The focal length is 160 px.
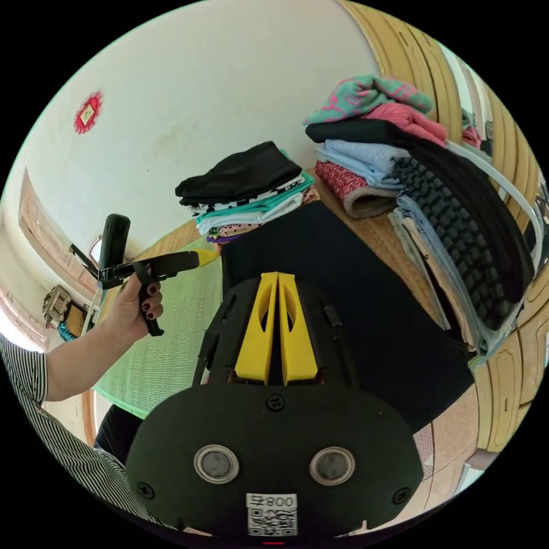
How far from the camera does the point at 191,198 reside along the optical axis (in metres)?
0.381

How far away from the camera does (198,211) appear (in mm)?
414

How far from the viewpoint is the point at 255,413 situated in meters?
0.042

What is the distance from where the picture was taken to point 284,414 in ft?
0.138

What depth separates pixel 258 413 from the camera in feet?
0.138
